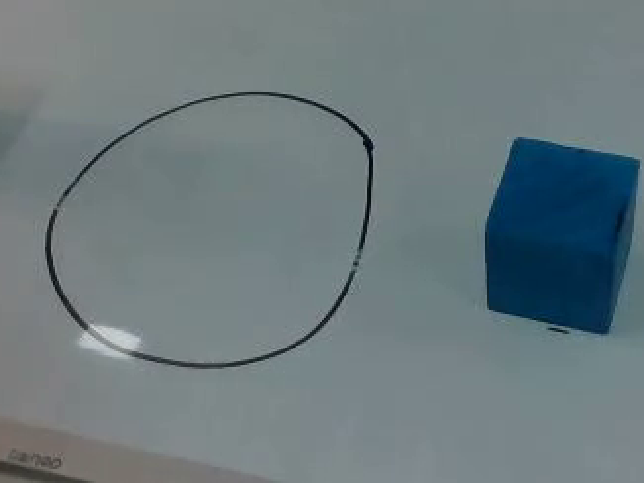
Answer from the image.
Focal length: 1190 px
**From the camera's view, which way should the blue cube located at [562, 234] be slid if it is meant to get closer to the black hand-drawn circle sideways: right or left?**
left

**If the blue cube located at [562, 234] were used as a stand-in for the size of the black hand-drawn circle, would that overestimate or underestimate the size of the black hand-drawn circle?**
underestimate

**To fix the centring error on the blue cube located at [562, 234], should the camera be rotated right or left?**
right

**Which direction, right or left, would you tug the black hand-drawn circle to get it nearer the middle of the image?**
right

